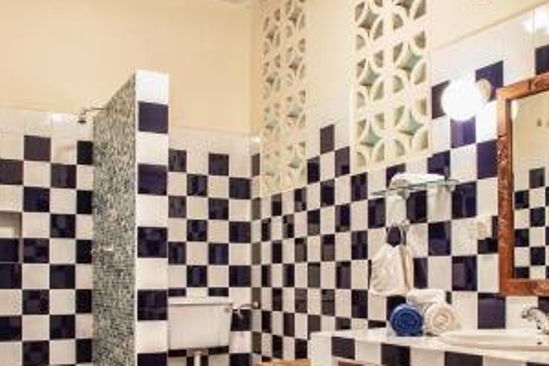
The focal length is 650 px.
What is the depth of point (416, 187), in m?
2.943
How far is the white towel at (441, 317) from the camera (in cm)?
261.1
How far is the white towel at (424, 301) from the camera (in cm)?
273.6
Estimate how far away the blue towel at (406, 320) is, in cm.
255.9
